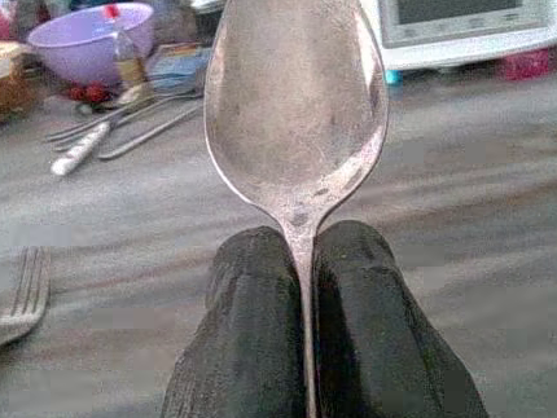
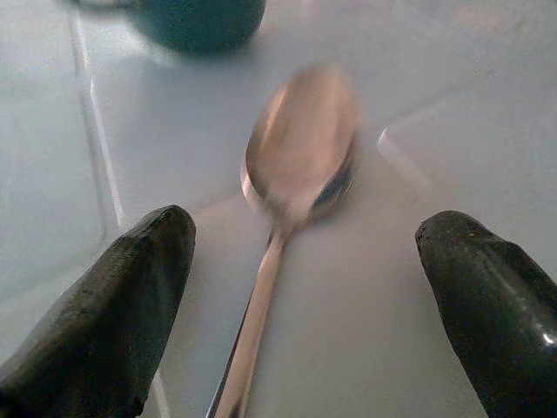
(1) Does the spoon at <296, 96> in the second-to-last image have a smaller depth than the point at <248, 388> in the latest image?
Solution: nope
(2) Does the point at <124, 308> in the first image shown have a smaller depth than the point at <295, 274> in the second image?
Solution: nope
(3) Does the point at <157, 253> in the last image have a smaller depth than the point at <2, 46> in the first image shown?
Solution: yep
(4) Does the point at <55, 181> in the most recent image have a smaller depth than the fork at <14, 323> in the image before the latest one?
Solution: yep
